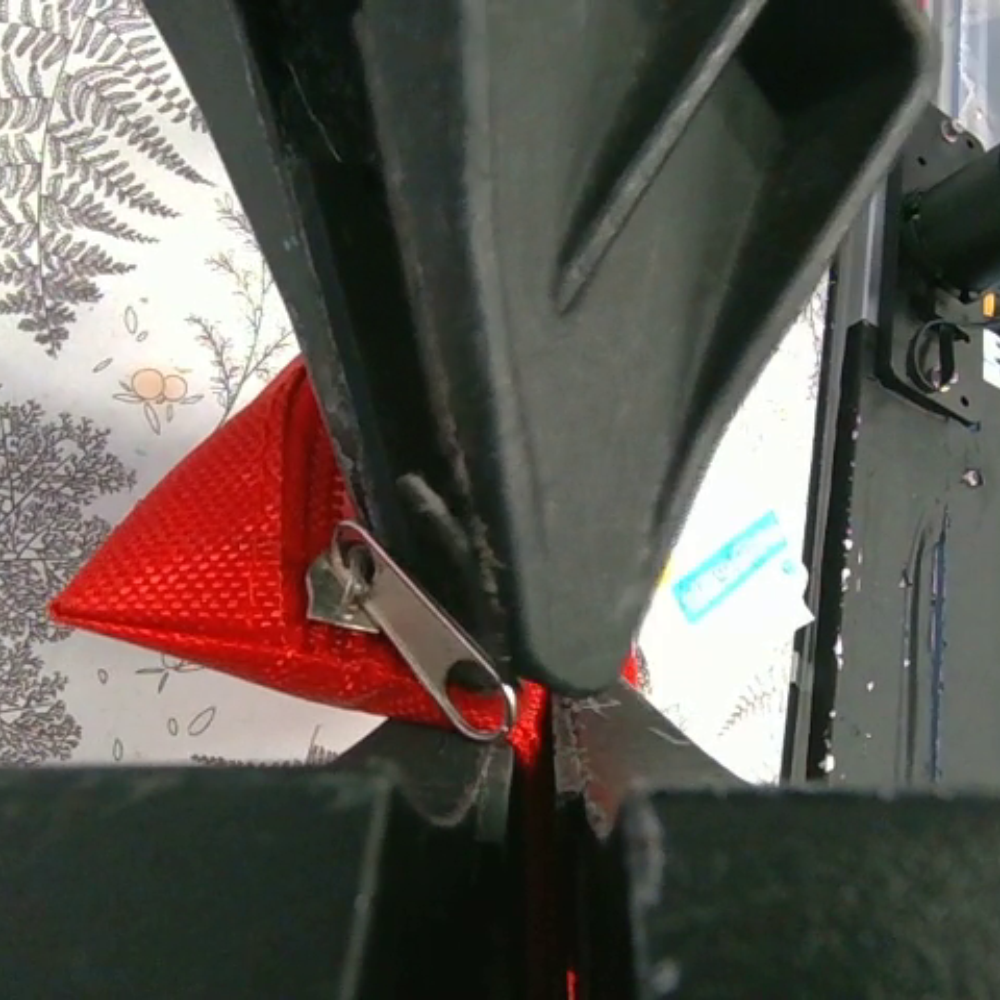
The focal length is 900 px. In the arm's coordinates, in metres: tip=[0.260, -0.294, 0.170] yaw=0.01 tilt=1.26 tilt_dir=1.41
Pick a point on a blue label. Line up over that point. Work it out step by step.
Blue label: pixel (751, 551)
Where the gripper would land: (312, 719)
Error right in the image ~ 0.163 m
Error up in the image ~ 0.072 m
Image right, in the arm's axes = (cos(yaw), sin(yaw)) = (cos(0.01), sin(0.01)) = (1.000, 0.010)
Image up, in the arm's axes = (-sin(yaw), cos(yaw)) = (-0.010, 1.000)
Move = error right * image right + error up * image up = 0.163 * (1.000, 0.010) + 0.072 * (-0.010, 1.000) = (0.162, 0.074) m
New position = tip + move = (0.260, -0.294) + (0.162, 0.074) = (0.422, -0.220) m
Length of the move = sqrt(0.162**2 + 0.074**2) = 0.178 m
Lined up to begin with (within 0.02 m)? 0.178 >= 0.02, so no
